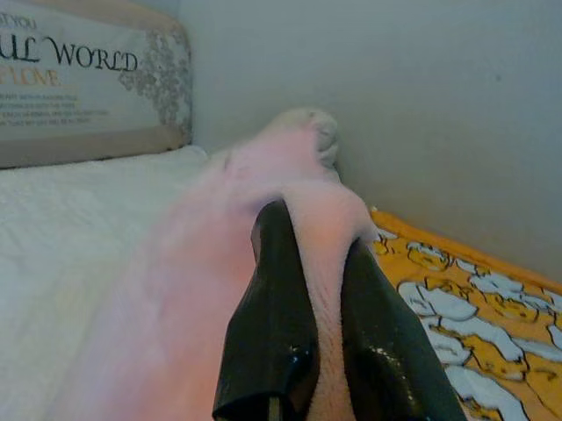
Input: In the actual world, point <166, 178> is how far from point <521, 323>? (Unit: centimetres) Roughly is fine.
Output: Close to 95 cm.
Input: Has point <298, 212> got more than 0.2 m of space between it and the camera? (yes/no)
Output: No.
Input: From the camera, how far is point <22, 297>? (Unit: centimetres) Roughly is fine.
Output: Roughly 51 cm.
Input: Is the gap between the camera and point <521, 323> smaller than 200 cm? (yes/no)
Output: Yes.
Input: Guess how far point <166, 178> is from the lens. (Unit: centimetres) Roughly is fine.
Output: Approximately 104 cm.
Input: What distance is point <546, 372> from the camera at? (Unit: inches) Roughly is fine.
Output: It's about 24 in away.
